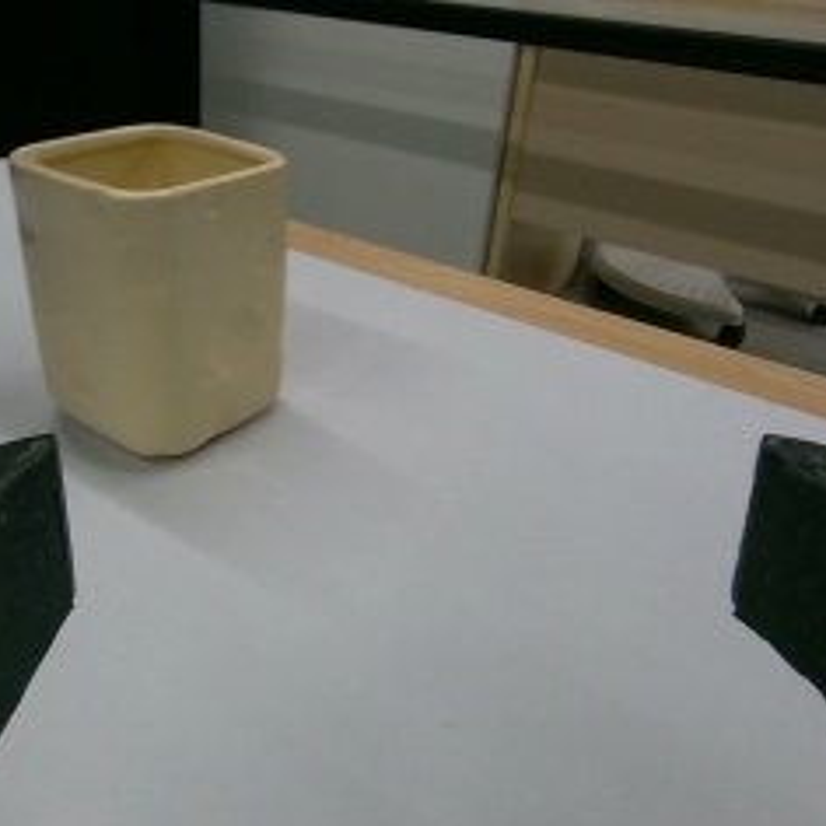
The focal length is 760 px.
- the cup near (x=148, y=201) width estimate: 10cm
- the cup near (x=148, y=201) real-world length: 14cm
